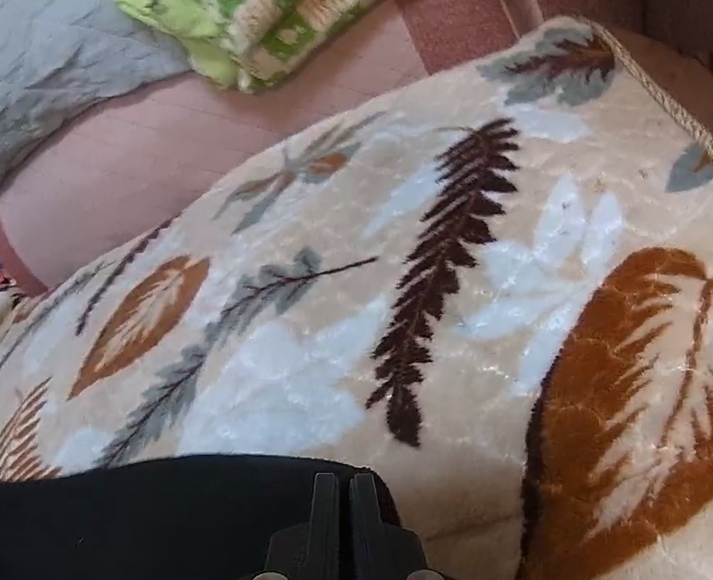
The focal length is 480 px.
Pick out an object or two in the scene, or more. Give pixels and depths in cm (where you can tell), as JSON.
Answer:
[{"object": "pants", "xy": [81, 531]}, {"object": "blanket", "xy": [482, 284], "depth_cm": 22.5}]

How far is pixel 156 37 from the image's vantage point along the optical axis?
0.427 metres

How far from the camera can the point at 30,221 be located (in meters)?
0.574

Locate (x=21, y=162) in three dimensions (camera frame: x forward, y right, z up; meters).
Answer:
(0.540, -0.466, 0.204)

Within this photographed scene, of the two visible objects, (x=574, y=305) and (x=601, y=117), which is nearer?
(x=574, y=305)

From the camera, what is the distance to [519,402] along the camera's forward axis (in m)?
0.174

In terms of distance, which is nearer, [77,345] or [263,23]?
[263,23]

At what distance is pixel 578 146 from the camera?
26.1cm

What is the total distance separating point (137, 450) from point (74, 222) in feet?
1.447

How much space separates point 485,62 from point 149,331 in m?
0.371

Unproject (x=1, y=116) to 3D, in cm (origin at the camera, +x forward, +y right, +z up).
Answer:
(46.7, -45.1, 25.2)

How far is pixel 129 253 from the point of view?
495mm

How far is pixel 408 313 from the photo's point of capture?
233 mm

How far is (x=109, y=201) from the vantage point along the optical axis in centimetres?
54.5

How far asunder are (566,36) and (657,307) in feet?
1.012

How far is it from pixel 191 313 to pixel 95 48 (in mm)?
358

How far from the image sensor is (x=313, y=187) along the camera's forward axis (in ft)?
1.195
